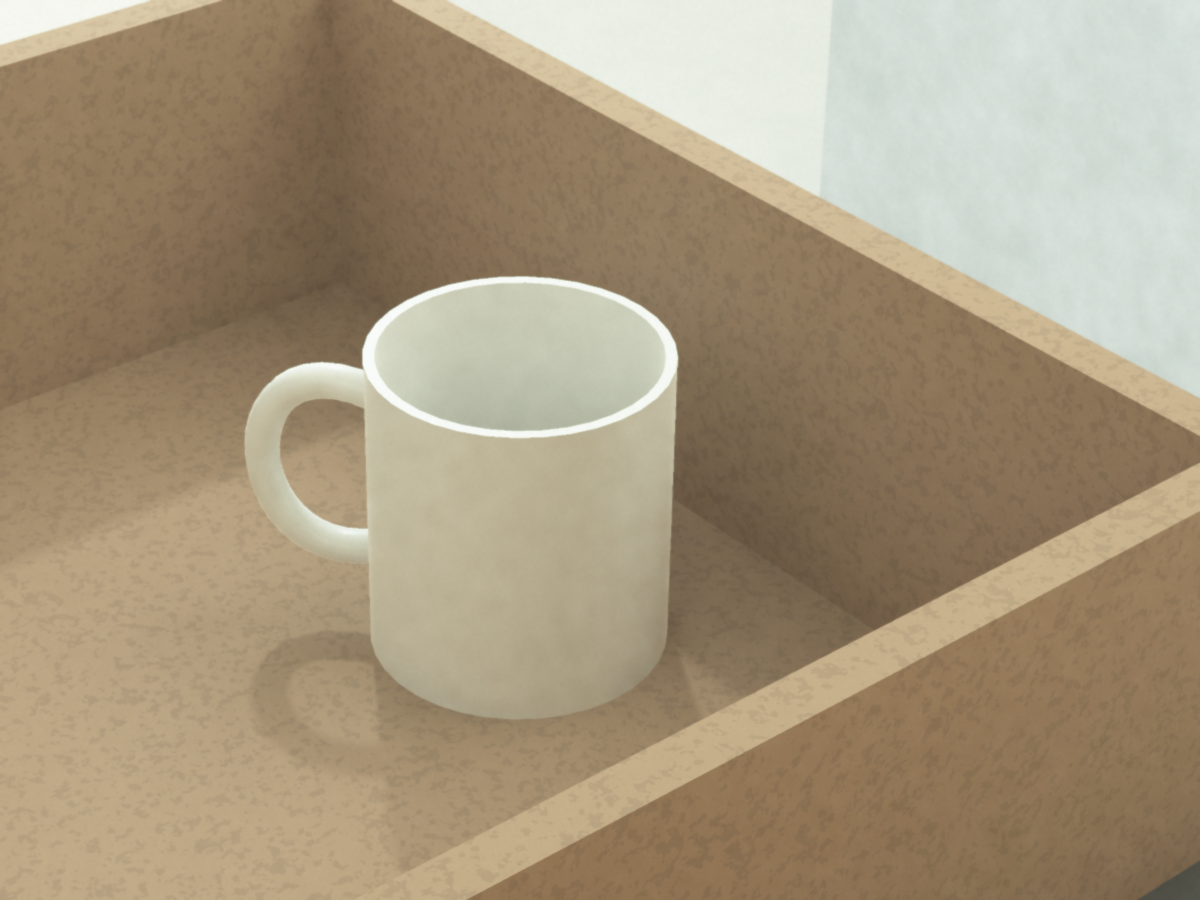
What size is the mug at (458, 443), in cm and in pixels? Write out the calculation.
Real size: about 12.0 cm
Edges: (449, 708), (465, 282)
Size in the image = sqrt((465 - 449)^2 + (708 - 282)^2) = 426 px
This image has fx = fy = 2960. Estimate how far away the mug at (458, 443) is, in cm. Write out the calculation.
Depth = focal length * real size / size in the image = 2960 * 12.0 / 426 = 83.4 cm
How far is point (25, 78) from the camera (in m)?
0.901
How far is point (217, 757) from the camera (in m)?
0.801
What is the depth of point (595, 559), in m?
0.796
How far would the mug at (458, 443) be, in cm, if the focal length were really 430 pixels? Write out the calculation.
Depth = focal length * real size / size in the image = 430 * 12.0 / 426 = 12.1 cm
